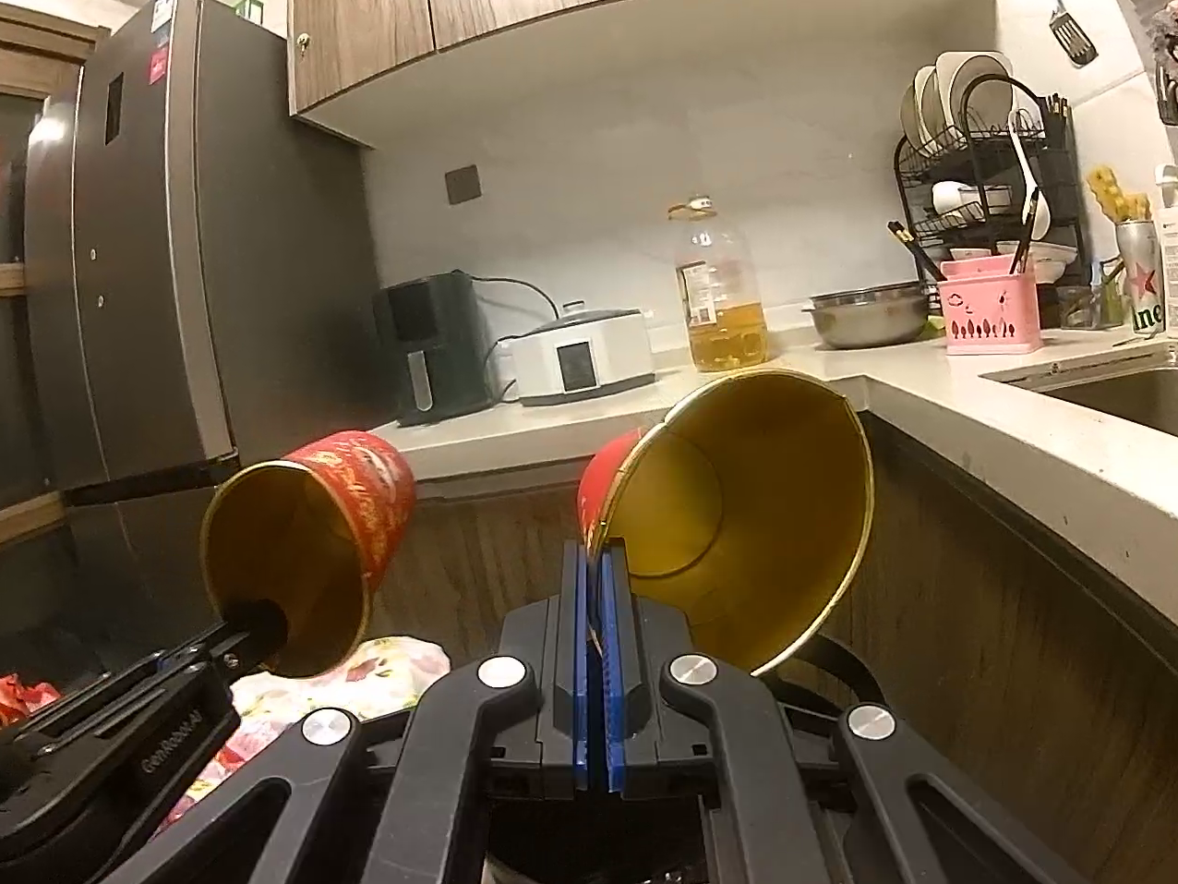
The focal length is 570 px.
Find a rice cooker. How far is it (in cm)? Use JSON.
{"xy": [596, 353], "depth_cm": 100.4}
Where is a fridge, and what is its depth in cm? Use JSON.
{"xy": [202, 277], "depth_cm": 78.7}
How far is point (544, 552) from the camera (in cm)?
82.8
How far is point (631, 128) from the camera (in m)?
1.22
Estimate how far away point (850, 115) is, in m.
1.12
